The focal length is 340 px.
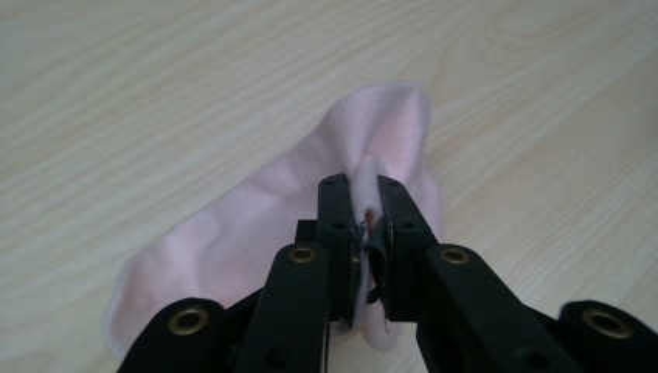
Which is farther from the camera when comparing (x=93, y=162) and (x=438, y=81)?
(x=438, y=81)

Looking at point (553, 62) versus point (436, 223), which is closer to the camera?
point (436, 223)

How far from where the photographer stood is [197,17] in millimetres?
197

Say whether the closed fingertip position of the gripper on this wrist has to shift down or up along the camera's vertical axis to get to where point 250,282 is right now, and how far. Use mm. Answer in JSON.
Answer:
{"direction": "down", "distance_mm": 30}

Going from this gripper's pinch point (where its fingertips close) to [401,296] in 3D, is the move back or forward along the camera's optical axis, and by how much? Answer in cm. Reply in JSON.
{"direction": "back", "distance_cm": 3.3}

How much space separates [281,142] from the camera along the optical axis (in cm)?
17.1

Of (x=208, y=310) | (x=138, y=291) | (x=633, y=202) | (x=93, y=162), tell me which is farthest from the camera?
(x=633, y=202)

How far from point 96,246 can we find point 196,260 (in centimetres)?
4.9

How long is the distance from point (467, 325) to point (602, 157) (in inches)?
7.51

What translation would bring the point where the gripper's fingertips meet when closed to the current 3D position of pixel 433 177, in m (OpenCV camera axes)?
(0.043, -0.012, 0.057)

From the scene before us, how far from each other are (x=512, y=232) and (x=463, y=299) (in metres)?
0.125

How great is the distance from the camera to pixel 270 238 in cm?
14.2

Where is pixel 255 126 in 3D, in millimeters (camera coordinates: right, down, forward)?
(-38, -31, 173)

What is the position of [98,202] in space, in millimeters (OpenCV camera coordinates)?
(-104, 7, 151)

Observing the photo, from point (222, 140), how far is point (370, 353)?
119mm

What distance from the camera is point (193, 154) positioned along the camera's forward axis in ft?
0.539

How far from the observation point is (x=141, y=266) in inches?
4.96

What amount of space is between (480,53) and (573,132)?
7.2 centimetres

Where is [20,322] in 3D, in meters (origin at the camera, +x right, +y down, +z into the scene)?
(-0.121, 0.053, 0.131)

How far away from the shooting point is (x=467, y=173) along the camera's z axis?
175mm

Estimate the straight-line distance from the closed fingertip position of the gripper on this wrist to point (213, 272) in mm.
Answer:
64

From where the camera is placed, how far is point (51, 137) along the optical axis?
0.528 ft

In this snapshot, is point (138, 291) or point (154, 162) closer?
point (138, 291)

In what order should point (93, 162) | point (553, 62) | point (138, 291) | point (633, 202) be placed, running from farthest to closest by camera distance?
point (553, 62)
point (633, 202)
point (93, 162)
point (138, 291)

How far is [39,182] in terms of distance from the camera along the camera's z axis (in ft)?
0.499

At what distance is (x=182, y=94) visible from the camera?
17.7 centimetres

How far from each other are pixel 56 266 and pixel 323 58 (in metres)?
0.164
